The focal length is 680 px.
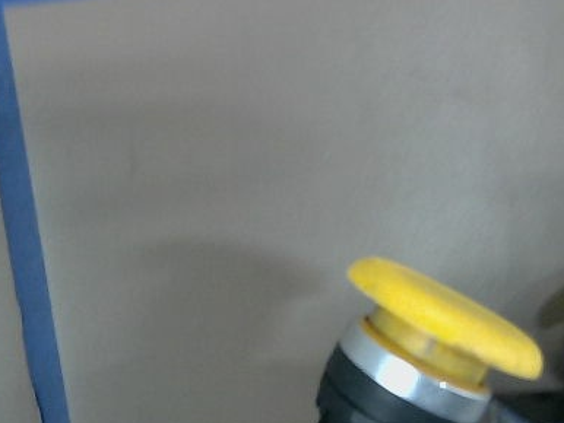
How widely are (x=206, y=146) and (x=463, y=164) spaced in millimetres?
80

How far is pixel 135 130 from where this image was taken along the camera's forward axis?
20.6 centimetres

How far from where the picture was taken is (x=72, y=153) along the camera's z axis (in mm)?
205

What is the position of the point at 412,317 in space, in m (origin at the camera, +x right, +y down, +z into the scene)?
(0.025, 0.020, 0.129)

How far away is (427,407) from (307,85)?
117mm

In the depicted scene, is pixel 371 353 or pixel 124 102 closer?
pixel 371 353

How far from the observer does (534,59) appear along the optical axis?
0.214 m

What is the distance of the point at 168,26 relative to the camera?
20.7 cm

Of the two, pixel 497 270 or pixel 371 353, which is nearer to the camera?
pixel 371 353

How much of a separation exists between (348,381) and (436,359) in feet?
0.056

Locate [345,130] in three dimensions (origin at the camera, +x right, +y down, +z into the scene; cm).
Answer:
(2.0, -2.5, 21.1)

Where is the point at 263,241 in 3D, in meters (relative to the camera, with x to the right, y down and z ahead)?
(-0.006, 0.009, 0.209)

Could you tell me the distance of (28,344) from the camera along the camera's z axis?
0.669ft

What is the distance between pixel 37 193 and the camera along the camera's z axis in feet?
0.671

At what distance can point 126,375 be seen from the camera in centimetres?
20.6

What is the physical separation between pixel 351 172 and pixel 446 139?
0.031 metres

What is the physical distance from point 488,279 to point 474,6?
0.085m

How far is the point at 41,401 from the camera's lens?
20.4 cm

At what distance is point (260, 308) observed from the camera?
0.209 metres
